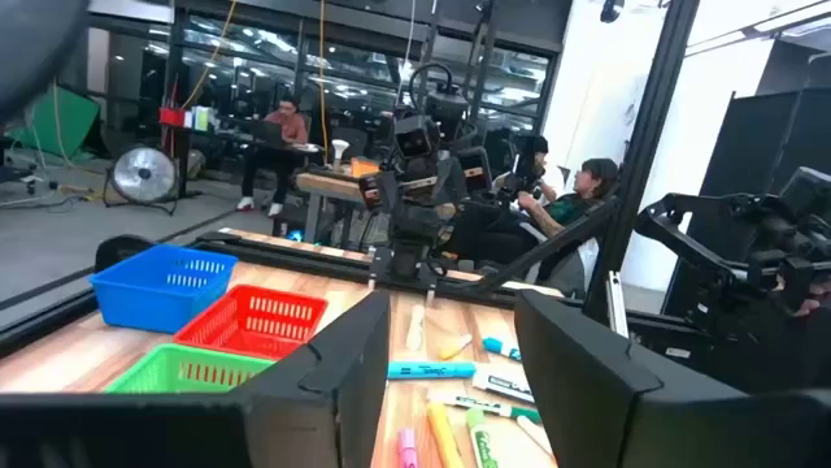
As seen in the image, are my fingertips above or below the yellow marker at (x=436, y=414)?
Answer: Above.
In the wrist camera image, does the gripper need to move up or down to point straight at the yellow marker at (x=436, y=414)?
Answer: Down.
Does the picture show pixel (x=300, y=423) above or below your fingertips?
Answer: Below.
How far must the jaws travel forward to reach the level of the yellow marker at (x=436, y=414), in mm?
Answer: 238 mm.
